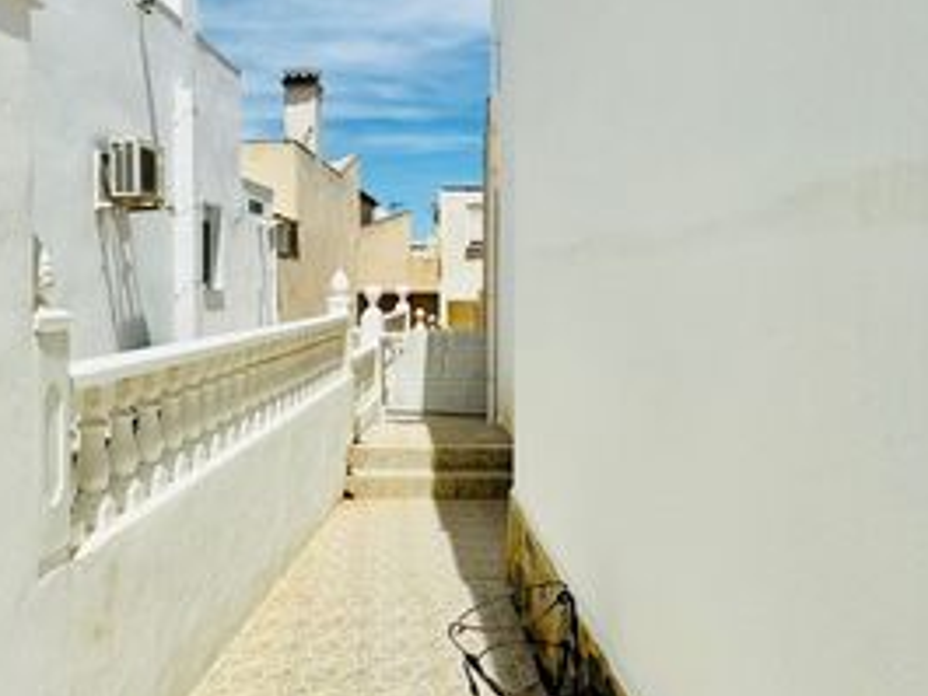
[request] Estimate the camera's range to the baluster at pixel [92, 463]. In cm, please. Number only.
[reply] 314
